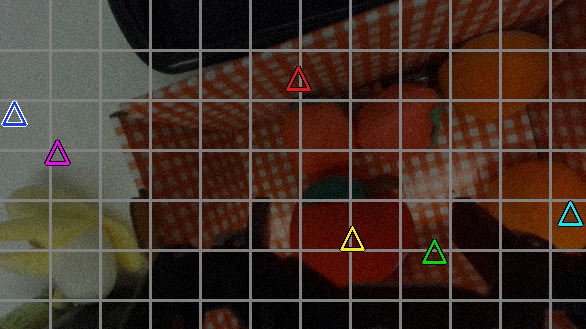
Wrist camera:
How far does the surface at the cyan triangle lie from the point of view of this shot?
18.1 cm
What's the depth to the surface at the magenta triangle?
31.6 cm
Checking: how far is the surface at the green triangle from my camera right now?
24.6 cm
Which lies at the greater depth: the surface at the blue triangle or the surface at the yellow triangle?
the surface at the blue triangle
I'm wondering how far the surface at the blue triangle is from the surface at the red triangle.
29.5 cm
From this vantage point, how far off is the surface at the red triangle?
19.0 cm
